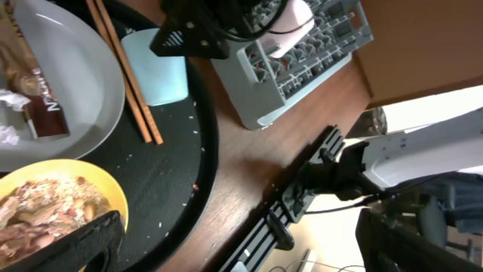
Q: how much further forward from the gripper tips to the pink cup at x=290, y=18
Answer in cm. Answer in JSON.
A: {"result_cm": 37.3}
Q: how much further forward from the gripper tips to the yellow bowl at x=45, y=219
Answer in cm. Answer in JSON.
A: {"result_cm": 10.3}
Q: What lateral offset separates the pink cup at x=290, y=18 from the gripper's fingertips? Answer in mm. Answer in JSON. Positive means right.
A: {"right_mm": 80}
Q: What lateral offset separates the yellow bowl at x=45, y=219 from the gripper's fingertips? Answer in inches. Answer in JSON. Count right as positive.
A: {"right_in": -7.4}
